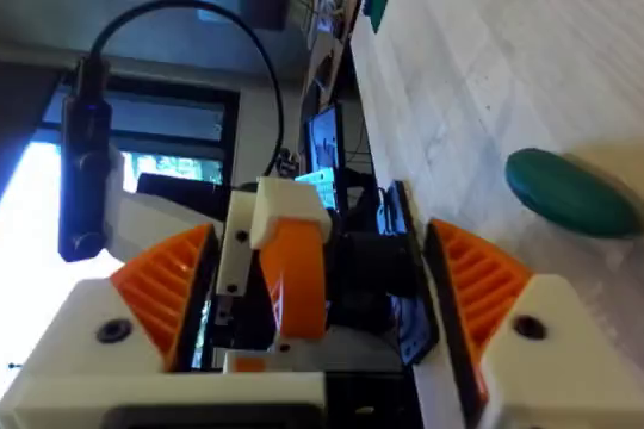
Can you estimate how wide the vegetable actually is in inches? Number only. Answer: 1.2
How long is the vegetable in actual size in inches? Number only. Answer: 3.2
